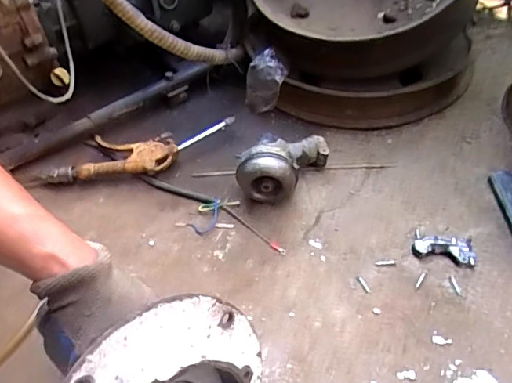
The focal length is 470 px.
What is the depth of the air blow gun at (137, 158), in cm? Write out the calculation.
Opposite edges: (19, 179), (234, 117)
Physical size ~ 32.0 cm
Size in the image = sqrt((234 - 19)**2 + (179 - 117)**2) = 224 px
Distance = focal length * physical size / size in the image = 470 * 32.0 / 224 = 67.1 cm
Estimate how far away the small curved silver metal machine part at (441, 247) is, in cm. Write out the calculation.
Opposite edges: (411, 243), (476, 255)
Physical size ~ 7.4 cm
Size in the image = sqrt((476 - 411)**2 + (255 - 243)**2) = 66 px
Distance = focal length * physical size / size in the image = 470 * 7.4 / 66 = 52.7 cm
